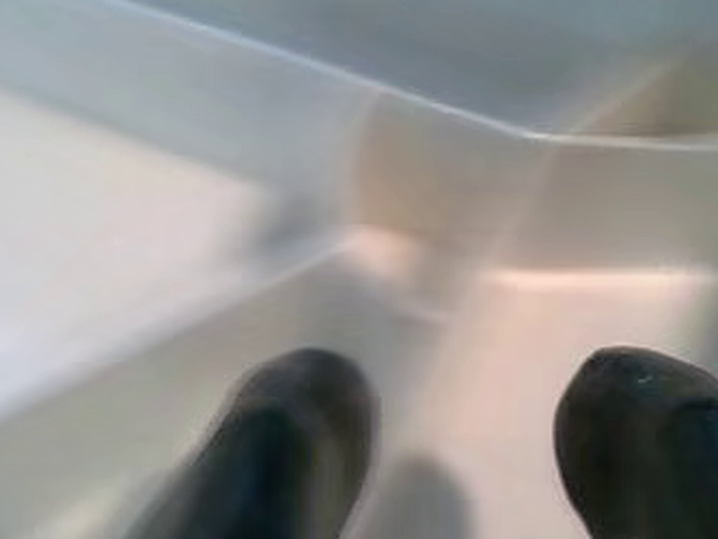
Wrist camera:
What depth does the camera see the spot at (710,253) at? About 15.6 cm.
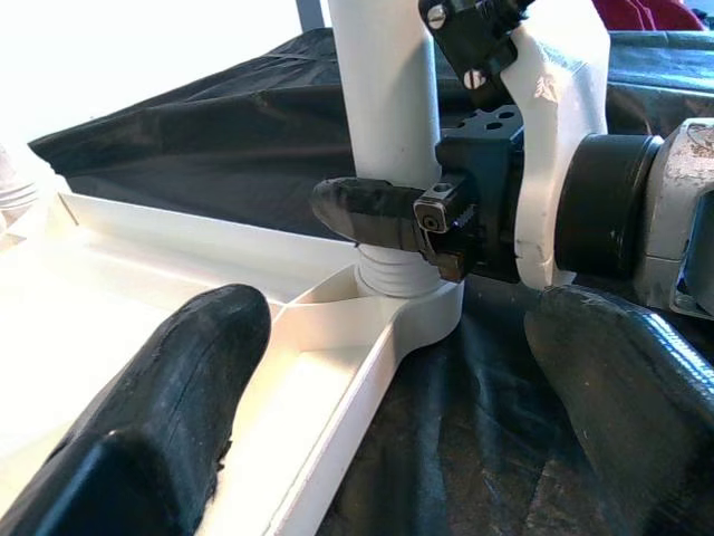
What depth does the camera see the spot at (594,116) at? About 13.8 cm.
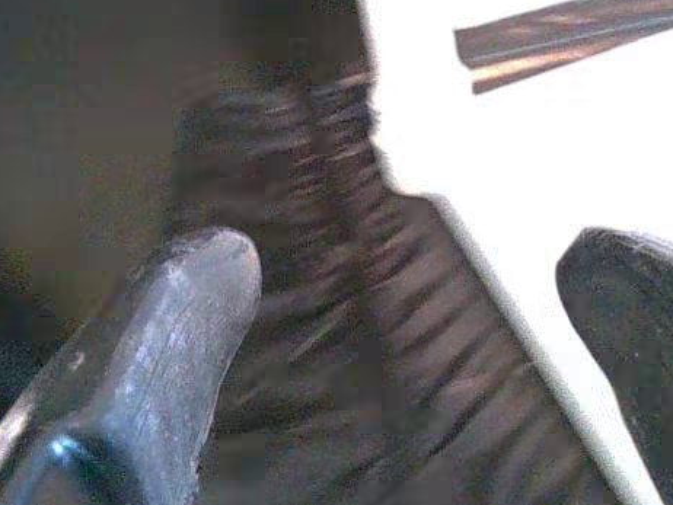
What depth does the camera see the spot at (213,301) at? About 8.3 cm.
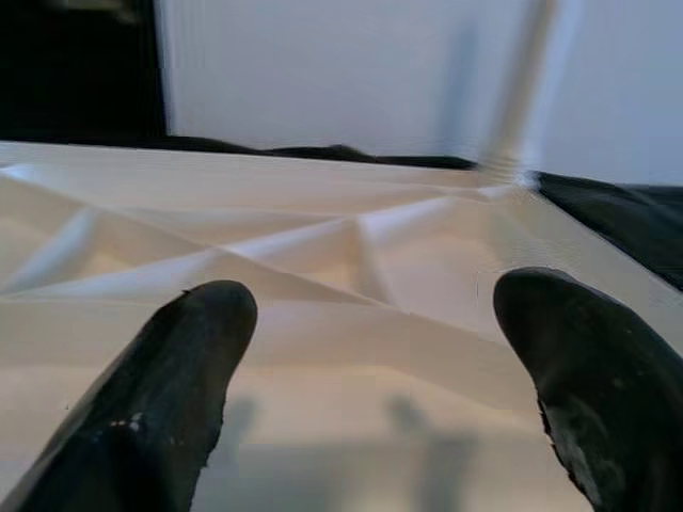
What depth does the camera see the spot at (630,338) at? About 6.7 cm.
